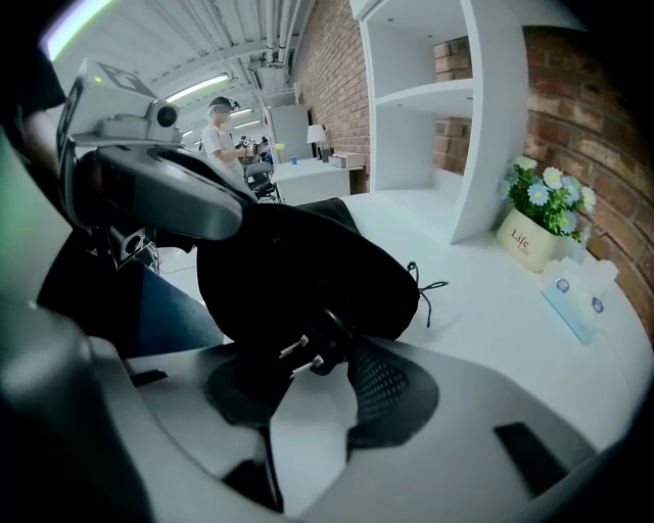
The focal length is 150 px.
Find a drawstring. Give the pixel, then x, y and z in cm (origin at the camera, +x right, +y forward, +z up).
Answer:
[431, 286], at (13.8, 18.0, -3.9)

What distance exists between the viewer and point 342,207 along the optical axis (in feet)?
1.12

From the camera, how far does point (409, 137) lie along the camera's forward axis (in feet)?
1.12

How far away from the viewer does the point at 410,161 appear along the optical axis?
0.39 metres

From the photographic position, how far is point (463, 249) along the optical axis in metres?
0.21

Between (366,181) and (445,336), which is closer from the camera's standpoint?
(445,336)

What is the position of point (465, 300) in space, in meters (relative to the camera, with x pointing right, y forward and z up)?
(0.176, 0.154, -0.056)

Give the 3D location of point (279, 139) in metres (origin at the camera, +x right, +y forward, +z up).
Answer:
(-0.637, 1.719, 1.566)

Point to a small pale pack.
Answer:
(572, 296)

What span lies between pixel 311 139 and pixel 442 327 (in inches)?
68.37

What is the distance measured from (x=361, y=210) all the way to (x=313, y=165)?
102.9 centimetres

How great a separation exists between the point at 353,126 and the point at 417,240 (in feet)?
3.75

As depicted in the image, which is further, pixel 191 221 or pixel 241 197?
pixel 241 197

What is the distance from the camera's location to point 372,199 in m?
0.40

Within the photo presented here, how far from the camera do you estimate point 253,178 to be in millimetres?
2148

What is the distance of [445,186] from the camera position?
1.279 ft

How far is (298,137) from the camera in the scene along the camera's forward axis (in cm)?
177.1

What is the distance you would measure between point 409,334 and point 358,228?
0.709 feet

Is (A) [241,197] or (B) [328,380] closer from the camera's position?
(A) [241,197]
